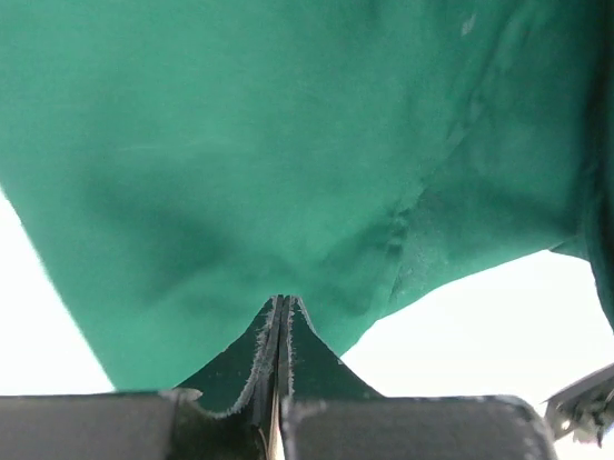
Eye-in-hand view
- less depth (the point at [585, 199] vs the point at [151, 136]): the point at [151, 136]
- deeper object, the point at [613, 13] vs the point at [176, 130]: the point at [613, 13]
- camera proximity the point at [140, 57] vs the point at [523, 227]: the point at [140, 57]
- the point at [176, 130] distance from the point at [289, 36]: 5.1 cm
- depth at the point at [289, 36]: 14.9 cm
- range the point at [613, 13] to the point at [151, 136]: 20.3 cm
